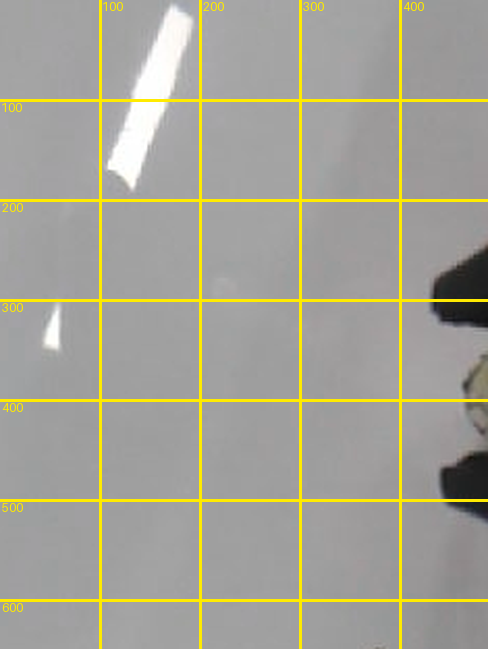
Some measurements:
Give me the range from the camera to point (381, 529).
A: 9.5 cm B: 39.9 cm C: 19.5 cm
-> C
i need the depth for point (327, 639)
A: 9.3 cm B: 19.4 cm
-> B
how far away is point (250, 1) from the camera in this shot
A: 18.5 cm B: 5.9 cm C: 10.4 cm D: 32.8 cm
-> A
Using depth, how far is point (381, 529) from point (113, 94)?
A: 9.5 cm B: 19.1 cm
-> A
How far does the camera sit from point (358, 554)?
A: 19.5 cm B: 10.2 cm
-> A
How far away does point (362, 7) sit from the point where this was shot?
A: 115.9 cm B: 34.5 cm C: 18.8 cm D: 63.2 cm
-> C
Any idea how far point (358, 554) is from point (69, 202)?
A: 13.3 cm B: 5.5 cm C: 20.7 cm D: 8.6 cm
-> D
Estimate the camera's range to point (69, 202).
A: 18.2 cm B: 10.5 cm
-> A
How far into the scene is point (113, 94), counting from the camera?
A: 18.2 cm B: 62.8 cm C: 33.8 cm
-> A
